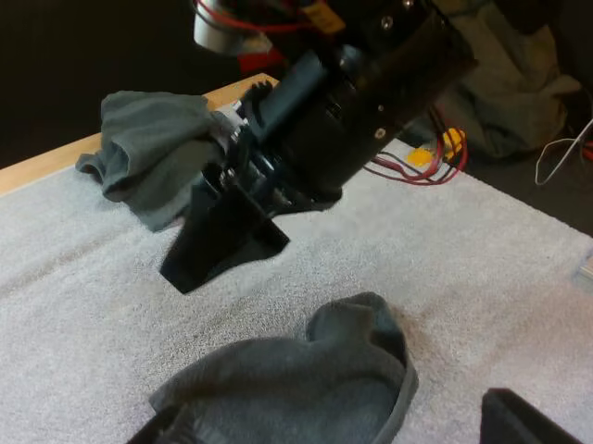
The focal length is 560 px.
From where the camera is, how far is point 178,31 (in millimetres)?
893

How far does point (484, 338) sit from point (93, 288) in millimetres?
326

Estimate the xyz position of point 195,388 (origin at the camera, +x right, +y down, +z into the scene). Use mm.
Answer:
(-80, 111, 399)

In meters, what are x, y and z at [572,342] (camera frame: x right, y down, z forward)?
(0.219, 0.093, 0.475)

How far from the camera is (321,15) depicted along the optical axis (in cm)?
23.6

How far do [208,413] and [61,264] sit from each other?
197 mm

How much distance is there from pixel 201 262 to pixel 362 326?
18.7 cm

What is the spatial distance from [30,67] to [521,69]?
76.2 cm

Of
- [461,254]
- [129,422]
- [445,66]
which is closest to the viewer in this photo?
[445,66]

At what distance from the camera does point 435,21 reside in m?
0.236

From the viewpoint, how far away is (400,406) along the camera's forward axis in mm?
415

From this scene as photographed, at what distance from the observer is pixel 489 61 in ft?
3.136

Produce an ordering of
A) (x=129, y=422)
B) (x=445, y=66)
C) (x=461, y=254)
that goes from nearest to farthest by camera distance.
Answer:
(x=445, y=66)
(x=129, y=422)
(x=461, y=254)

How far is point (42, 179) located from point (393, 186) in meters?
0.362

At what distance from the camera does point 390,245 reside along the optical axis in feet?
1.790

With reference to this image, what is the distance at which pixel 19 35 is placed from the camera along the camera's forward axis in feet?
2.367

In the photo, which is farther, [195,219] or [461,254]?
[461,254]

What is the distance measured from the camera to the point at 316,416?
1.321 ft

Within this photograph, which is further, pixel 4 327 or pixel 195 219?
pixel 4 327

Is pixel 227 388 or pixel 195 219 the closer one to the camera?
pixel 195 219

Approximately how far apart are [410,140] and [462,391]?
0.354m

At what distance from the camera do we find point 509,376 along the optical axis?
0.446 m

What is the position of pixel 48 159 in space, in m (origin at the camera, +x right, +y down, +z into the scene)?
(-0.270, -0.075, 0.589)
